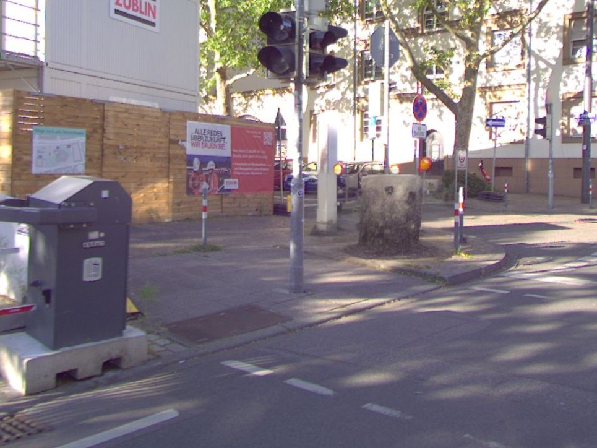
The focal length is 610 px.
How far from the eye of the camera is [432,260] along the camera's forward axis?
9416mm

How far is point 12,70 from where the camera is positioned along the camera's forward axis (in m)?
12.4

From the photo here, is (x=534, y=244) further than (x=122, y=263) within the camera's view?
Yes

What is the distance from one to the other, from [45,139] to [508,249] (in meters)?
8.62

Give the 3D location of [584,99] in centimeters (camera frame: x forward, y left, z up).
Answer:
(2564, -1174, 496)

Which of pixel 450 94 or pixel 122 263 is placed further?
pixel 450 94

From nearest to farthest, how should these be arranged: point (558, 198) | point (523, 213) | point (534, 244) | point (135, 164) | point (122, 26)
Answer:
point (534, 244)
point (135, 164)
point (122, 26)
point (523, 213)
point (558, 198)

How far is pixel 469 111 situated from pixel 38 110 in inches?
693

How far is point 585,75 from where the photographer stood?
25308 mm

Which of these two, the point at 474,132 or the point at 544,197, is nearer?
the point at 544,197

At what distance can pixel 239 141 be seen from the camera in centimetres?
1603

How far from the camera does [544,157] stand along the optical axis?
26.7 metres

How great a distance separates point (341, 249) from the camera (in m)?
10.1

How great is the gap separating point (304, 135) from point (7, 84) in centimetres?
839

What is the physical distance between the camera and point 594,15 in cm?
2508

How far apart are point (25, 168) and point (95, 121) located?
1.78 m

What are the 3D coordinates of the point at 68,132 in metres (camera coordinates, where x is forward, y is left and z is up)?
(11.39, 4.38, 1.67)

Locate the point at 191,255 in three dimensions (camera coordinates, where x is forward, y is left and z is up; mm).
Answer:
(9318, 1633, -457)

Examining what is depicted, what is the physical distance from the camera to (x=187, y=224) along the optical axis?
43.7 feet

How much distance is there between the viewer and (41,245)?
454 cm

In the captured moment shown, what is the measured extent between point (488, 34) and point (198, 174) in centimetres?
1862

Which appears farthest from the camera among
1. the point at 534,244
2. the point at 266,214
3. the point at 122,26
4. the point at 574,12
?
the point at 574,12

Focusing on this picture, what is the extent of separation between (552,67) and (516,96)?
1.93 meters
